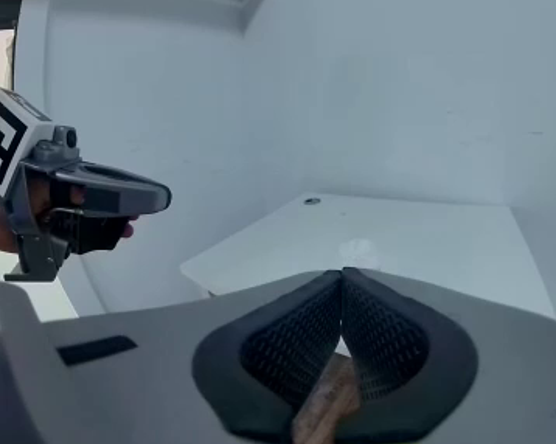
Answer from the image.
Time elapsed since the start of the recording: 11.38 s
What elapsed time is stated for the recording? The stated elapsed time is 11.38 seconds.
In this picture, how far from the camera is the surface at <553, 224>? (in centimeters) 43.4 cm
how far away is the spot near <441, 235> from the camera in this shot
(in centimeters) 52.4 cm
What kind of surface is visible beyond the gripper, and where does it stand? A plain white tabletop beside pale walls.
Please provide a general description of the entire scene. The view shows the dark, textured fingers of a gripper in the foreground, with a white tabletop and pale walls beyond. On the left, a hand holds a grey device with a black-and-white patterned panel beside it. The tabletop is mostly bare, apart from a small dark round feature near its far corner and a faint, pale or clear item.
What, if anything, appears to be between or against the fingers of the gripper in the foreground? A brownish object, possibly a person's finger.
